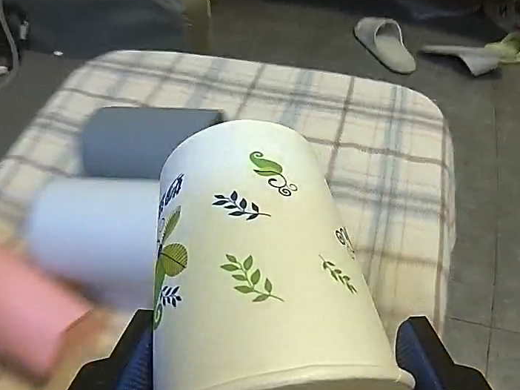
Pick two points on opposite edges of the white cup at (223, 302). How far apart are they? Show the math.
True span: about 5.0 cm
Endpoints: (154, 333), (351, 247)
Span in the image = sqrt((351 - 154)^2 + (333 - 247)^2) = 215 px
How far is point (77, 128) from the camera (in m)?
0.401
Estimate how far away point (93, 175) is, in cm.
30.3
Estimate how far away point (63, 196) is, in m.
0.262
